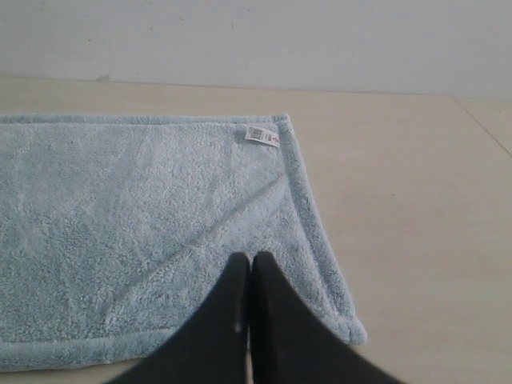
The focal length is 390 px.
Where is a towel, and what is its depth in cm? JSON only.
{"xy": [135, 231], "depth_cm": 36.9}
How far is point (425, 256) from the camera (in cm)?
36.5
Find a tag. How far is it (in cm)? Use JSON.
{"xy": [262, 135], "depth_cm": 52.5}
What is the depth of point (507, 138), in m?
0.563
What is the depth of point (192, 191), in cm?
42.2
